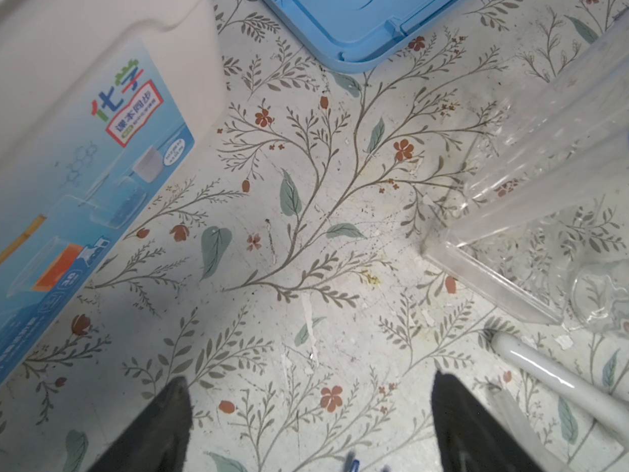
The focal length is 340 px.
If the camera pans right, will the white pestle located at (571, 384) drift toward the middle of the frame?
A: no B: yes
B
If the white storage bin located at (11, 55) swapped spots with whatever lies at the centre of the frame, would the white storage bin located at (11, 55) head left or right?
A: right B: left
A
